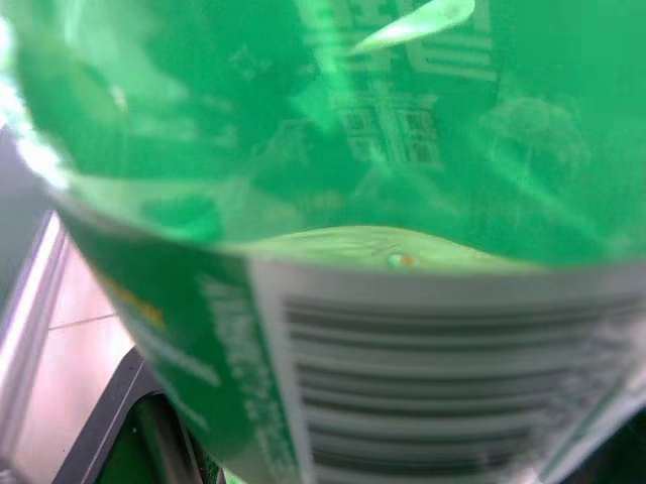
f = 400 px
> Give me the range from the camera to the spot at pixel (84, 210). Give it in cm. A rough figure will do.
It's 8 centimeters away.
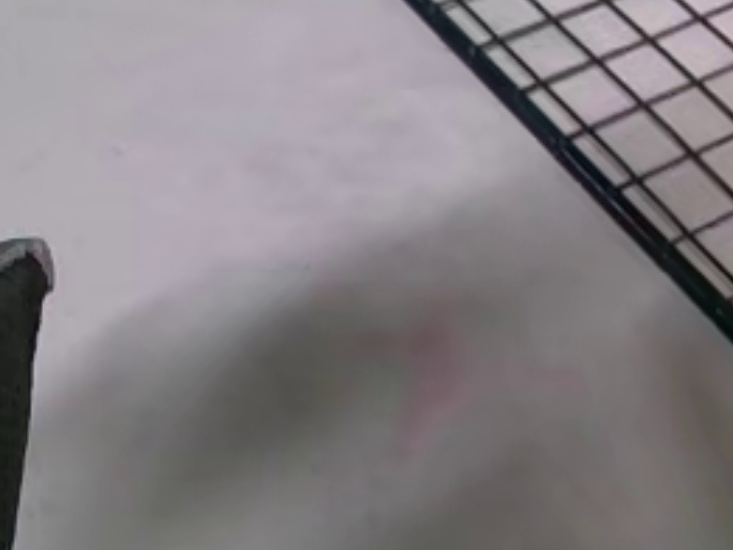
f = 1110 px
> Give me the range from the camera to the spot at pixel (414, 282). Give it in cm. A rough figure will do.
It's 17 centimeters away.
